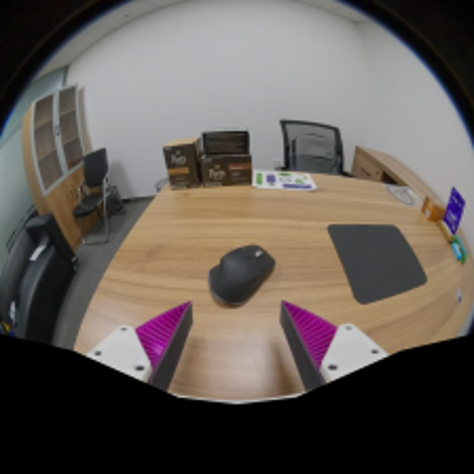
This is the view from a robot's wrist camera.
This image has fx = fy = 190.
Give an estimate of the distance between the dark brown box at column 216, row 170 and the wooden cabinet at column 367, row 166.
120.2 cm

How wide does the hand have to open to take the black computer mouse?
6.4 cm

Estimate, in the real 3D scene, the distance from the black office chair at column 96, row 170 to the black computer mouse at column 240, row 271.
194.2 cm

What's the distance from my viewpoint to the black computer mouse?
25.6 cm

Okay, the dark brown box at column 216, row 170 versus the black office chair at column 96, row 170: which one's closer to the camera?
the dark brown box

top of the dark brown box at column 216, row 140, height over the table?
15.9 cm

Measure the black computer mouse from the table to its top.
5.0 cm

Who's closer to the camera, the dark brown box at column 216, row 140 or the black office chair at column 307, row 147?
the dark brown box

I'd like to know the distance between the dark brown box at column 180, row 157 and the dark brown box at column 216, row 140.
11.3 cm

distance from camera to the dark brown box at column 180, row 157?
48.0 cm

